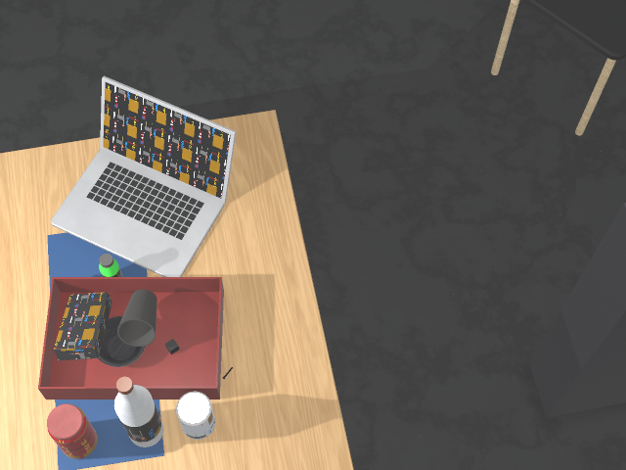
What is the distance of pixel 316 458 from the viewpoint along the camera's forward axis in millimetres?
2120

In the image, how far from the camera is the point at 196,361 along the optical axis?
7.260 ft

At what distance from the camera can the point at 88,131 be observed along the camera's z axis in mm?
3494

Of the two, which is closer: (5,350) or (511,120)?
(5,350)

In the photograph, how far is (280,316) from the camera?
89.36 inches

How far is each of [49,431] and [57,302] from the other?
364mm

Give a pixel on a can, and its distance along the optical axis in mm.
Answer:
(196, 415), 2047 mm

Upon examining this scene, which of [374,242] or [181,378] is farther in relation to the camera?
[374,242]

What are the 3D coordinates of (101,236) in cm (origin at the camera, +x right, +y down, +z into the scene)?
(-50.1, 0.3, 234.6)

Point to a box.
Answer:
(83, 326)

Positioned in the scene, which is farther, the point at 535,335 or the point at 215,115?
the point at 215,115

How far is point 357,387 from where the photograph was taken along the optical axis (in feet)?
10.081

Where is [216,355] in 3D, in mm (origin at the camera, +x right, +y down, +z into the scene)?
(-215, 270, 2220)

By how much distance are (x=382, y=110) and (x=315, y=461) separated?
1726 mm

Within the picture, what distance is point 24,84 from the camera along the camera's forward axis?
3584 mm

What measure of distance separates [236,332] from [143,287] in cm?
23.7

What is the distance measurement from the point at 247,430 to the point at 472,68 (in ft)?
6.422

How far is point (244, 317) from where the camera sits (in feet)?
7.440

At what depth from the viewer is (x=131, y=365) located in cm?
220.7
